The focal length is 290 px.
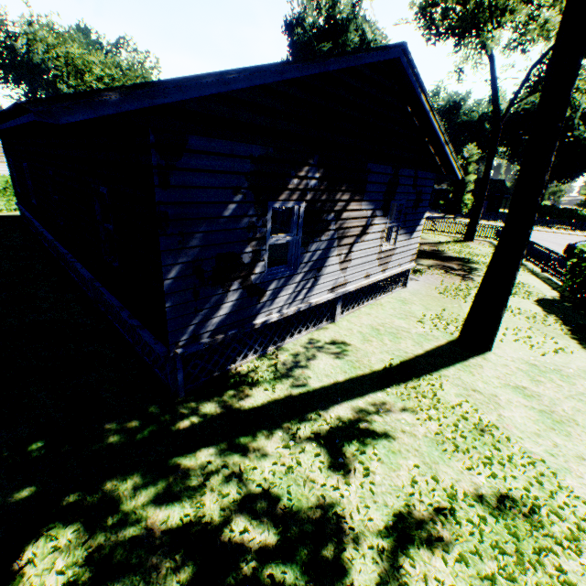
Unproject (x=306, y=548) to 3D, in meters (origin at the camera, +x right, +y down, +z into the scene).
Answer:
(0.16, 3.05, 3.50)

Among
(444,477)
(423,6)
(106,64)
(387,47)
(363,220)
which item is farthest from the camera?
(106,64)

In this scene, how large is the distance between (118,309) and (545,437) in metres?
8.81

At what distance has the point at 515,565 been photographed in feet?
11.3

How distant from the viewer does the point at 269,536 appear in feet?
11.8

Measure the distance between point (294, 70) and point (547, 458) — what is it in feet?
24.7

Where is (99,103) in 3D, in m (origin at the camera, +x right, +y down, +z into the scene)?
(-1.94, -1.90, 2.94)

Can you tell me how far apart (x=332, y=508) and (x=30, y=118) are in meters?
5.55

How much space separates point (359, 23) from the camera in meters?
50.2

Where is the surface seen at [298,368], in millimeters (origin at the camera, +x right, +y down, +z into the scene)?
(136, 1724, 6688)

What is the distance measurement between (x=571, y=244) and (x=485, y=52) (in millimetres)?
14640

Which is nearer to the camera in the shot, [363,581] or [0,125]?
[363,581]

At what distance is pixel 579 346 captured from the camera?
877 centimetres

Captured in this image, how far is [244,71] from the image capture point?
3809mm

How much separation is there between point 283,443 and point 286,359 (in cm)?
234

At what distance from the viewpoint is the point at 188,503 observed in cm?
385

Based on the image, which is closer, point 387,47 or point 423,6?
point 387,47

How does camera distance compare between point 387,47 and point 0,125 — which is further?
point 387,47

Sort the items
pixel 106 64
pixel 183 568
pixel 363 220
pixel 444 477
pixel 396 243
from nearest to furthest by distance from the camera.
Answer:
1. pixel 183 568
2. pixel 444 477
3. pixel 363 220
4. pixel 396 243
5. pixel 106 64

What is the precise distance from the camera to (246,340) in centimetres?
650

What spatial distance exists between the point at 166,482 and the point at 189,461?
40 centimetres

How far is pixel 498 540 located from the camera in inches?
145

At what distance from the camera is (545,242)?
27.0m
